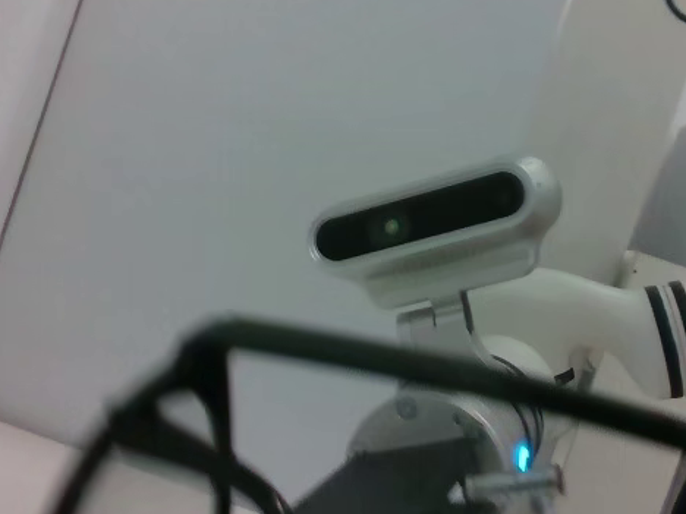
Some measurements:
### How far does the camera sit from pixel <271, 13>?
I'd say 29.9 in.

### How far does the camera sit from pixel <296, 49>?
I'd say 29.9 in.

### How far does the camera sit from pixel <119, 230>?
I'd say 30.7 in.

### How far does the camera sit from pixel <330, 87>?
I'd say 29.8 in.

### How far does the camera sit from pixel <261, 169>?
I'd say 30.1 in.

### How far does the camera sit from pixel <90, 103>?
I'd say 30.7 in.

